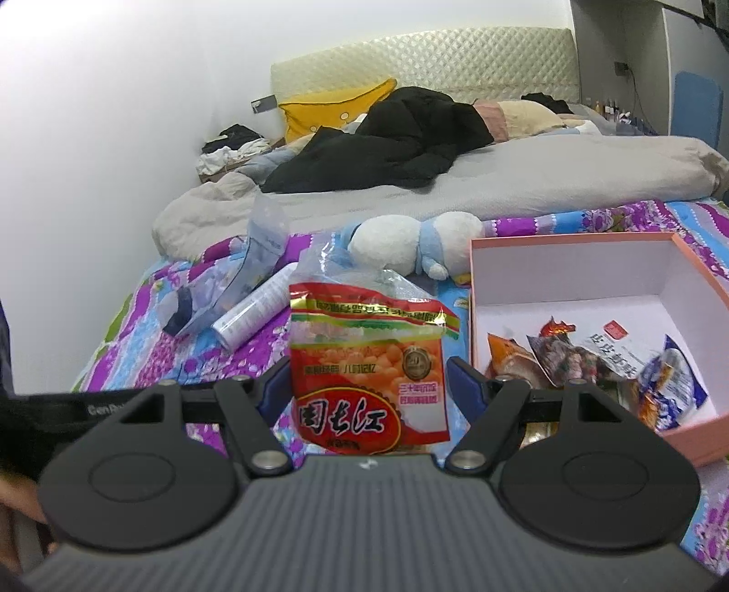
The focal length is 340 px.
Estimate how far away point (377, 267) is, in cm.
52.9
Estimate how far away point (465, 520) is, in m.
0.04
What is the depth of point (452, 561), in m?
0.03
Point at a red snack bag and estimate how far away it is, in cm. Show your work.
Location: (369, 378)
Edge pixels: (290, 349), (441, 349)
Size in the image = 441 - 290 = 151 px
Real size ≈ 5.7 cm
Depth = focal length × real size / size in the image = 340 × 5.7 / 151 = 12.8 cm
